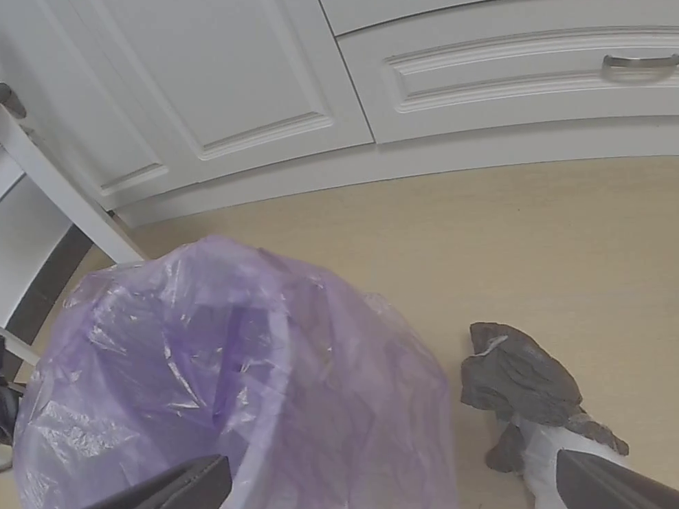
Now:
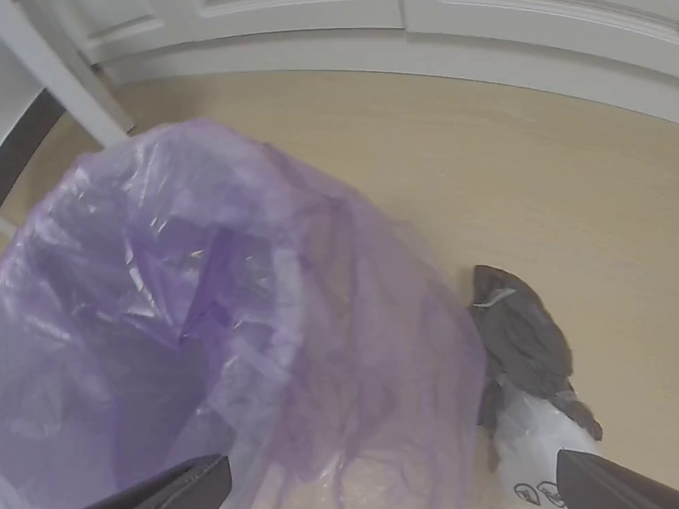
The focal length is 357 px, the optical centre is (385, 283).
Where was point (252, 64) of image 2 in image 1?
[251, 196]
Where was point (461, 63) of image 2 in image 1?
[428, 160]
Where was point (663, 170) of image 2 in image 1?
[626, 201]
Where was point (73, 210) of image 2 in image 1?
[118, 321]
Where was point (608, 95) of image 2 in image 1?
[560, 152]
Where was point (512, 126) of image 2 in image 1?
[483, 203]
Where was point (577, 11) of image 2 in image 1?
[511, 90]
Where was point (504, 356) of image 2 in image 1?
[508, 391]
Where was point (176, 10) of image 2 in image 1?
[178, 157]
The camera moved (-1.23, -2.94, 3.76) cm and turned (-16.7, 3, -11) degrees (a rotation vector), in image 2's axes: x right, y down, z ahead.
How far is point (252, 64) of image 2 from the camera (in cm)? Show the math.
Same point in image 1: (251, 196)
Lens distortion: too large to triangulate
Depth: about 57.6 cm
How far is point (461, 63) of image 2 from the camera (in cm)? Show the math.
Same point in image 1: (428, 160)
Lens distortion: too large to triangulate
Depth: about 46.4 cm
